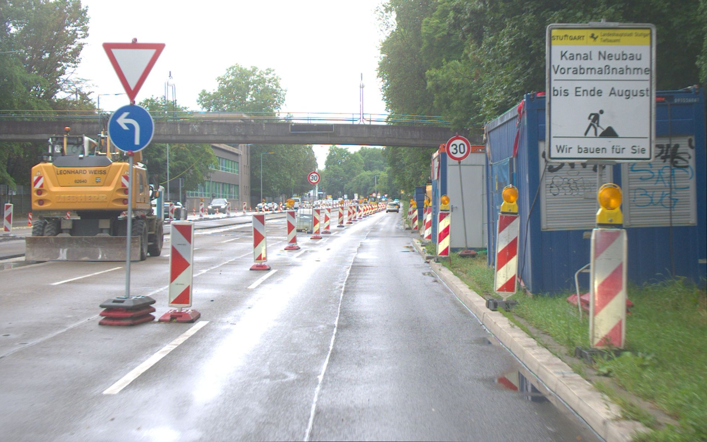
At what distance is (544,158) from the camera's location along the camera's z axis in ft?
56.2

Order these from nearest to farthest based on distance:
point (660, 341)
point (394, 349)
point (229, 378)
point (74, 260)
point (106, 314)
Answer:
point (229, 378) → point (660, 341) → point (394, 349) → point (106, 314) → point (74, 260)

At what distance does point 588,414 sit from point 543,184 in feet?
28.0

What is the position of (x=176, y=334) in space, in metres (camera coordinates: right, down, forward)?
(-2.00, 1.34, 14.47)

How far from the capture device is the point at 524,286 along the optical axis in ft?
53.9

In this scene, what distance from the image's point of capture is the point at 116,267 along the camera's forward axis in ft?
87.9

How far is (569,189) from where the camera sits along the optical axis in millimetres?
17155

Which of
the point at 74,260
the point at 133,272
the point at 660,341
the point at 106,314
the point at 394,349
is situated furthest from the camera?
the point at 74,260

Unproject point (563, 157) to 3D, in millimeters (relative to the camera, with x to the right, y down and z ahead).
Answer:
(2476, -686, 14714)

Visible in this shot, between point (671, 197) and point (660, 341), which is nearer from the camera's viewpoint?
point (660, 341)

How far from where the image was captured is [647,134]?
1465cm

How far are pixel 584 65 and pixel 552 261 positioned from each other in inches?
133

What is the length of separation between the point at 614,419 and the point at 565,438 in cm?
34

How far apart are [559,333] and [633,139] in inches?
108

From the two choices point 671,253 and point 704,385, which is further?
point 671,253

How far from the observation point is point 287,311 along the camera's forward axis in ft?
57.8

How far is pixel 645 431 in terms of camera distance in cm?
778

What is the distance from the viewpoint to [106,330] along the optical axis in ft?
48.5

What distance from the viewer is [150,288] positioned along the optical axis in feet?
69.9

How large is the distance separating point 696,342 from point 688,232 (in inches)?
225

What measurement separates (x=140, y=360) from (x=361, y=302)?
23.1 feet

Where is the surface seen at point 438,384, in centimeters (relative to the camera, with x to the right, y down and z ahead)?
(75, 143, 1081)

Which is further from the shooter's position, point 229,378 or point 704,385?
point 229,378
